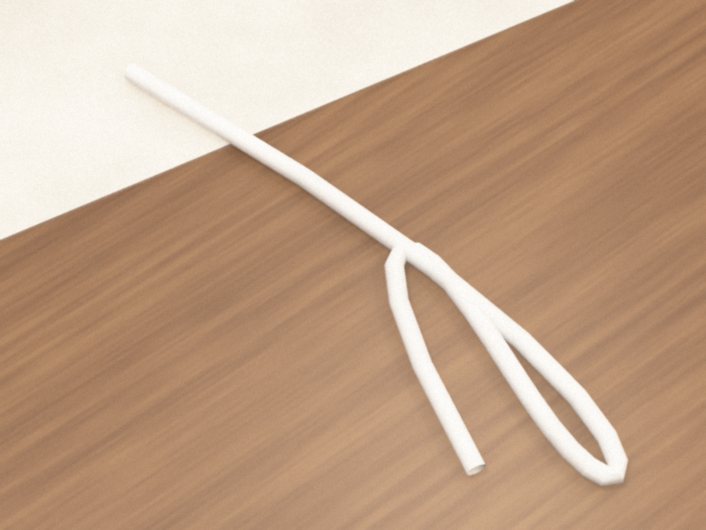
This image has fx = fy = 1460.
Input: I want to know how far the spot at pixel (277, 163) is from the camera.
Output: About 37.2 centimeters.
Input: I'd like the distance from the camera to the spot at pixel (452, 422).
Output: About 33.7 centimeters.
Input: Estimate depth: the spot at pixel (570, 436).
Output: About 33.6 centimeters.
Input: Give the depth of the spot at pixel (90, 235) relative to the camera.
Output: About 36.7 centimeters.
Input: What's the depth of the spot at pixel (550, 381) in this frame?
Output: About 34.4 centimeters.
